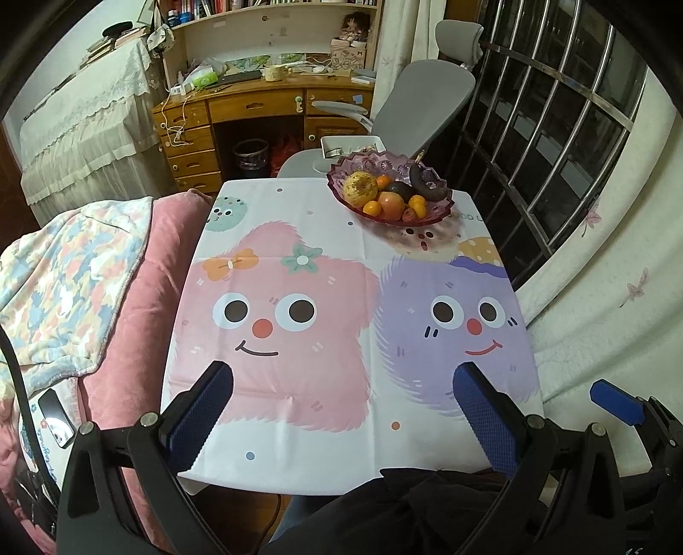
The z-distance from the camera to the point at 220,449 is 0.302 m.
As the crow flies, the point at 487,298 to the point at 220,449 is 0.539 m.
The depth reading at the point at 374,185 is 0.481 m.
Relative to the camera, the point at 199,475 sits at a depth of 0.274 m.
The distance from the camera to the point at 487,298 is 0.466 m.
